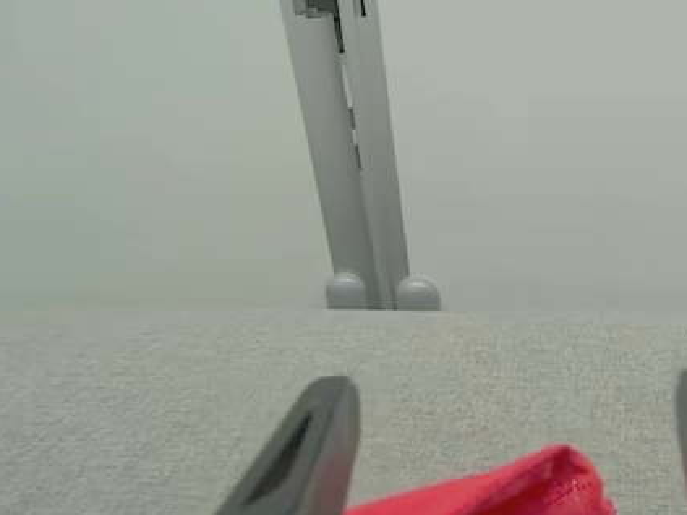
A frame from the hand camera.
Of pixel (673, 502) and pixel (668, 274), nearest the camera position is pixel (673, 502).
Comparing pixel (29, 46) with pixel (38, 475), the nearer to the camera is pixel (38, 475).
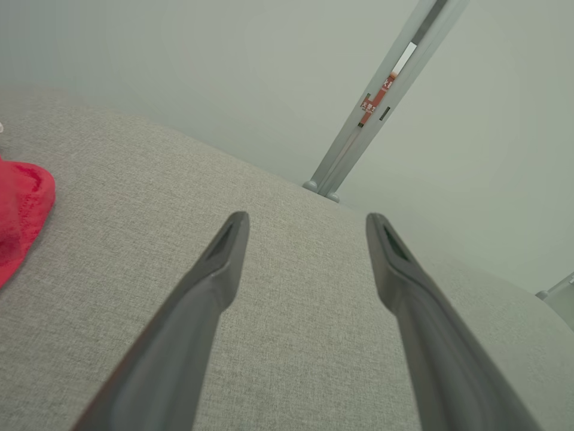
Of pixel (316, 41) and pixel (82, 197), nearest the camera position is pixel (82, 197).
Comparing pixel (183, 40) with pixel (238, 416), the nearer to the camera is pixel (238, 416).
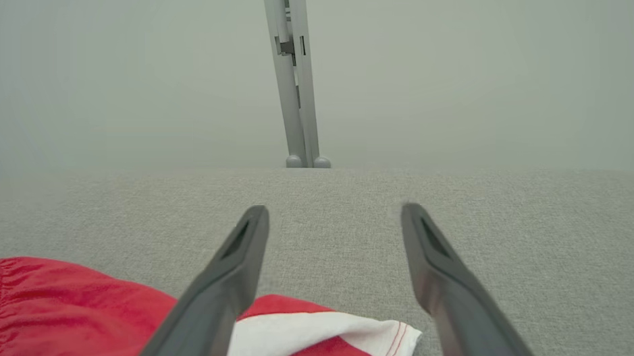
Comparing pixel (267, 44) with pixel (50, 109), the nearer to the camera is pixel (267, 44).
